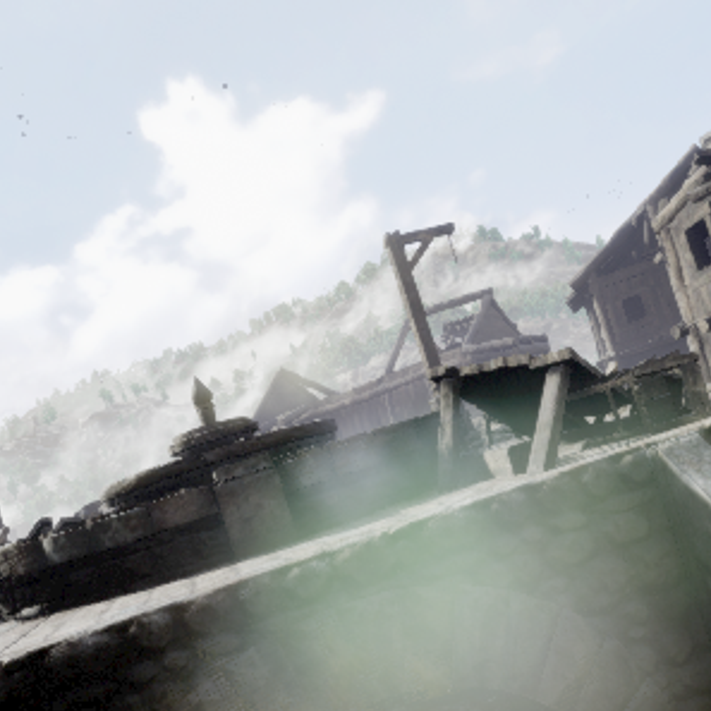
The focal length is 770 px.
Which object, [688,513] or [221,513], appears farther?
[221,513]

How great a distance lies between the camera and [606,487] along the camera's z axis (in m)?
4.32

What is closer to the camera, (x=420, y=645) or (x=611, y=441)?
(x=420, y=645)

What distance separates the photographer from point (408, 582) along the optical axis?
397cm

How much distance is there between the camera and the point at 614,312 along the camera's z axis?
3017cm

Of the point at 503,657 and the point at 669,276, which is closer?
the point at 503,657

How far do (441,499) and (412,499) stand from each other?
103cm

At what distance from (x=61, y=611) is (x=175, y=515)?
1499 millimetres

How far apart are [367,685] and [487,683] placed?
66cm

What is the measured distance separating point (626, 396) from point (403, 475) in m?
2.27

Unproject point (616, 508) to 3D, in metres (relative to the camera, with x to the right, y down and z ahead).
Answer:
(1.46, 0.88, 4.30)

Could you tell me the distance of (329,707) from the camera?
371cm

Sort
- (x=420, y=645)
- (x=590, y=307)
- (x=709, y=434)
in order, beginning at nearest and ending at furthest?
1. (x=420, y=645)
2. (x=709, y=434)
3. (x=590, y=307)

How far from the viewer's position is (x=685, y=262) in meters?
18.3

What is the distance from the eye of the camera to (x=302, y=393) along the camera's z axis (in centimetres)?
4801

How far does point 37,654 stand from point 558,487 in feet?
9.33

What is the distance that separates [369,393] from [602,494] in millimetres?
33520

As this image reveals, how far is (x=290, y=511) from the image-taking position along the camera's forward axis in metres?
6.92

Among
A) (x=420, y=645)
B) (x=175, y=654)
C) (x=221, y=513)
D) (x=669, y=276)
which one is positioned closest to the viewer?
(x=175, y=654)

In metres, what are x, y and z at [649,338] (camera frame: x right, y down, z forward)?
(11.16, -0.47, 29.71)

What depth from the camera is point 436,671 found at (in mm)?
3860

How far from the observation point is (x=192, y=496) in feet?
21.8

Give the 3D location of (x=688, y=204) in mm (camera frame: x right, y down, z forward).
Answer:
(7424, -3269, 17767)
